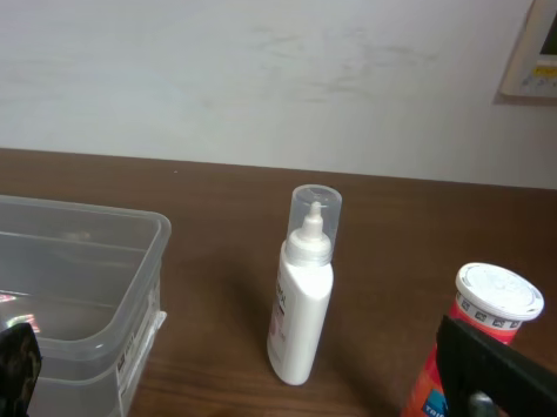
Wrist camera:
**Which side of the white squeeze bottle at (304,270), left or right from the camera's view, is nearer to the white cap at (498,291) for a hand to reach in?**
right

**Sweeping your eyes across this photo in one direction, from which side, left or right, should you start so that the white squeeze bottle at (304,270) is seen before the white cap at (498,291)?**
left

